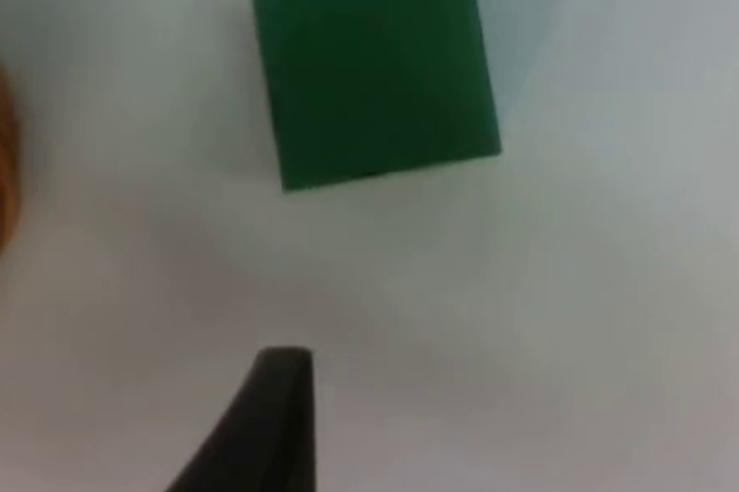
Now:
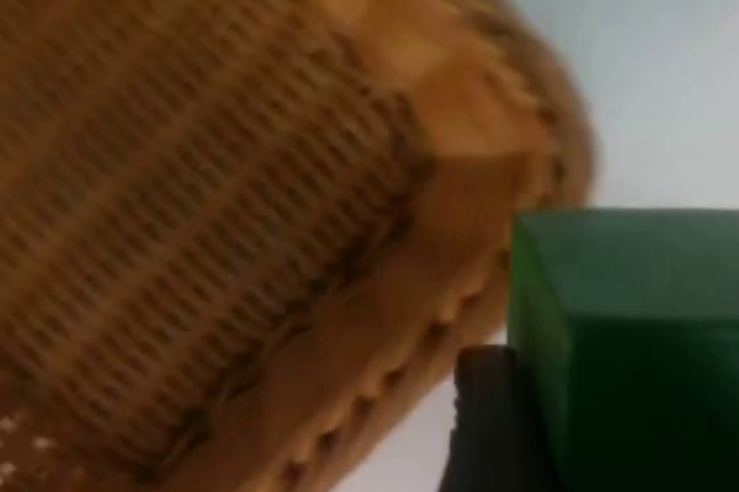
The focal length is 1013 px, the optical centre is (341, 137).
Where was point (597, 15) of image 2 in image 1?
out of view
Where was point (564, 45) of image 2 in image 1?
out of view
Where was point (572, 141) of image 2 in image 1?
out of view
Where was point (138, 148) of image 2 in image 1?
out of view
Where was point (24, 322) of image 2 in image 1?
out of view
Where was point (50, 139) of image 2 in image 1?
out of view
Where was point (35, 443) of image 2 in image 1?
out of view
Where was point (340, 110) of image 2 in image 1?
out of view
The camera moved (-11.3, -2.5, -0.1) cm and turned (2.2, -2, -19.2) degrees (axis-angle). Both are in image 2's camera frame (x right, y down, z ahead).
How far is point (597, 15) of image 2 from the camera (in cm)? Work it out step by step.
Same point in image 1: out of view, so can't triangulate
Depth: about 28.5 cm
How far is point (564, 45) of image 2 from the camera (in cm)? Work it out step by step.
Same point in image 1: out of view, so can't triangulate
Depth: about 28.5 cm
